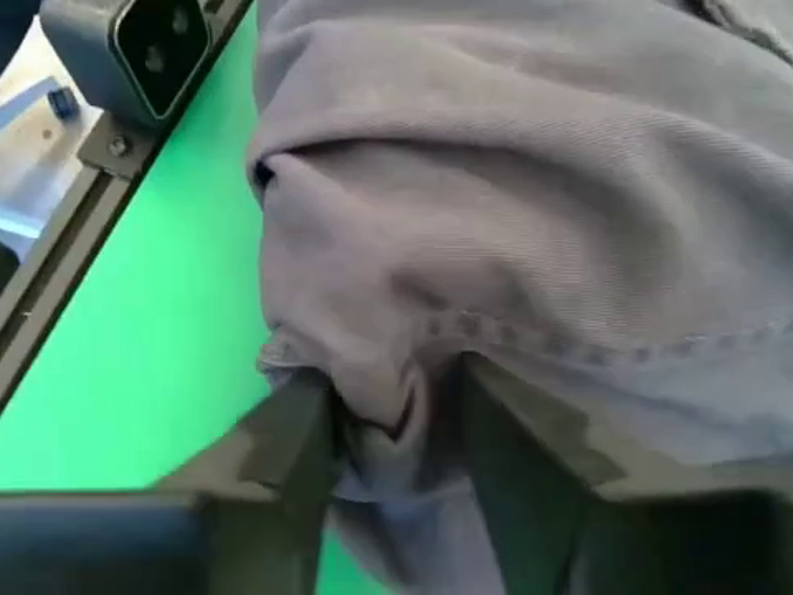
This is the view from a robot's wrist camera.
hand lateral shift for the grey cloth near (x=560, y=174) (centimetres; use signs: + is left):
-3.1
end effector approach distance the grey cloth near (x=560, y=174) (centimetres):
0.7
vertical TCP jog to the grey cloth near (x=560, y=174) in wrist frame (centimetres; use signs: + is up):
+4.2
